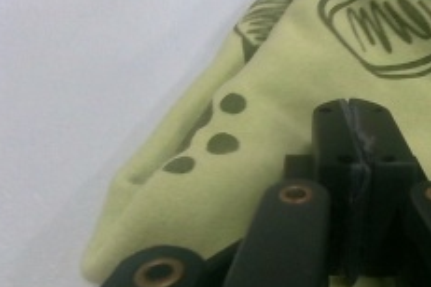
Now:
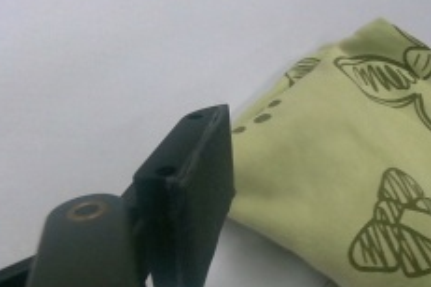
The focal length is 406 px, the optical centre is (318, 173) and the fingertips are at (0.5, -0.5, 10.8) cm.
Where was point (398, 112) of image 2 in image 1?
[425, 85]
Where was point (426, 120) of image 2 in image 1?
out of view
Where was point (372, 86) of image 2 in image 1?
[380, 43]
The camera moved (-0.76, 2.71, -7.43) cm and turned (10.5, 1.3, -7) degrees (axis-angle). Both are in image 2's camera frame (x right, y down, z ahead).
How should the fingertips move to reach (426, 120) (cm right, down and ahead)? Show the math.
Match in image 1: out of view, so can't triangulate
Estimated depth ≈ 19.2 cm
Right of the camera = (x - centre x) × depth / focal length = (426 - 318) × 19.2 / 406 = 5.1 cm
Down from the camera = (y - centre y) × depth / focal length = (120 - 173) × 19.2 / 406 = -2.5 cm
From the fingertips = (right, down, depth) - fingertips = (5.1, -2.5, 19.2) - (0.5, -0.5, 10.8) = (4.6, -2.0, 8.4) cm
Would the fingertips close on that exact spot? no
